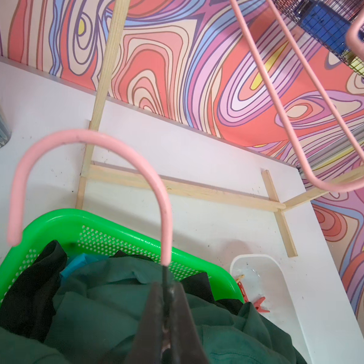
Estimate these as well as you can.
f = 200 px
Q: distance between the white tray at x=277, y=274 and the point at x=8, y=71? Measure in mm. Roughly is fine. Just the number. 784
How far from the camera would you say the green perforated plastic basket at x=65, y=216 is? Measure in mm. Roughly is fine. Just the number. 287
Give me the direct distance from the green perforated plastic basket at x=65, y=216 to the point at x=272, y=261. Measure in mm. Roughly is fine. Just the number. 460
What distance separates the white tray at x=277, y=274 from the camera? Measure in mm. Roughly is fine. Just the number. 511
